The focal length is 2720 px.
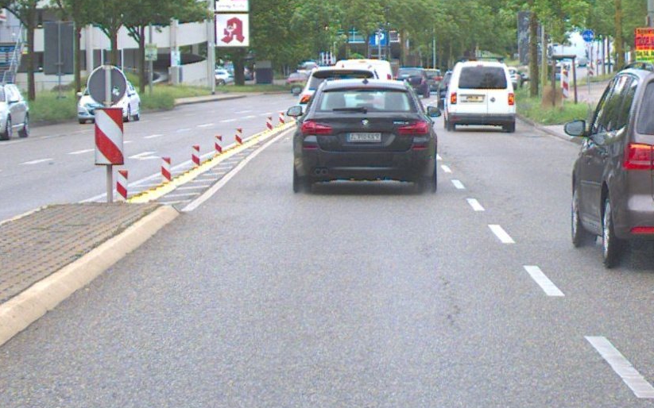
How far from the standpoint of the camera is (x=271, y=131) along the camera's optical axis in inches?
2127

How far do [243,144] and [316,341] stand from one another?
1286 inches

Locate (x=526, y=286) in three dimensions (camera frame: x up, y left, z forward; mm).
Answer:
(-591, -1440, 19643)

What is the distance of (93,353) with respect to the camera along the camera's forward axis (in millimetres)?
14494

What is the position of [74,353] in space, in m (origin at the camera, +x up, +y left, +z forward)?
(-0.80, 1.36, 14.79)

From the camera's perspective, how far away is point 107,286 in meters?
18.9

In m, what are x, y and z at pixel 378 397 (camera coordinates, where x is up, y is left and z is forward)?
(-0.90, -0.24, 12.82)

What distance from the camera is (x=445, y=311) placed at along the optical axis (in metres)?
17.8

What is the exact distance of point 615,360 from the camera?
578 inches

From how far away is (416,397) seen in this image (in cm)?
1287

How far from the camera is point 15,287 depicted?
1773 centimetres

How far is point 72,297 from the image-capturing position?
57.0 ft

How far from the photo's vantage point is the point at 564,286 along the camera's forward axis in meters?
20.1

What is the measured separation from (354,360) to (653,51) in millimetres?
45534

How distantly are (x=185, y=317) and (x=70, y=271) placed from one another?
8.42 ft
